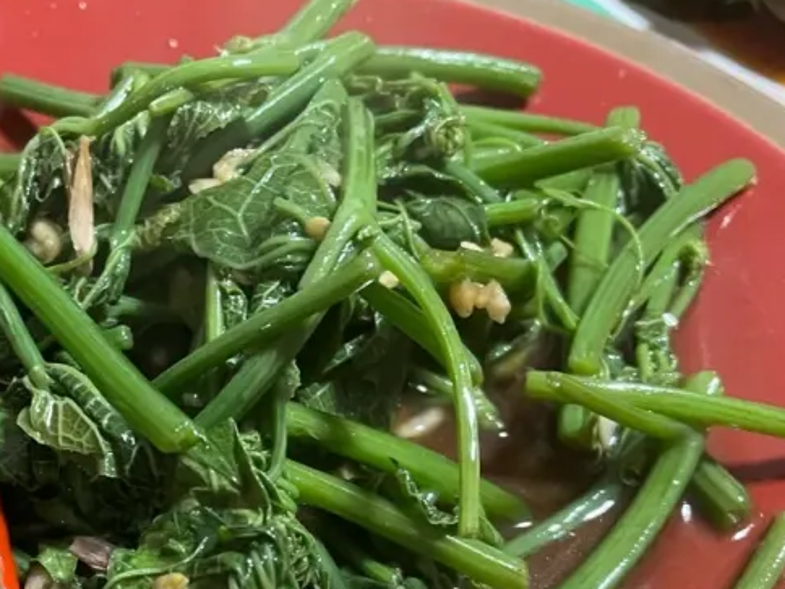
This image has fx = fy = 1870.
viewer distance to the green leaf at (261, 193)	261 millimetres
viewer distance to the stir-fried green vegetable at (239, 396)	252 millimetres
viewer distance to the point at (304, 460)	270 millimetres
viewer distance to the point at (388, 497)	265 millimetres
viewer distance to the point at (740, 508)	274 millimetres
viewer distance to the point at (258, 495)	247 millimetres
